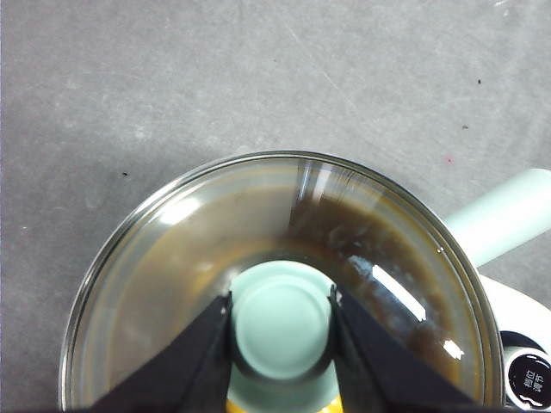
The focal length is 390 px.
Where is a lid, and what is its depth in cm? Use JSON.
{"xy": [303, 221], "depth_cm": 16.7}
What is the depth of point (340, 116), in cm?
35.0
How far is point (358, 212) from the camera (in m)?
0.165
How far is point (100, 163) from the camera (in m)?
0.331
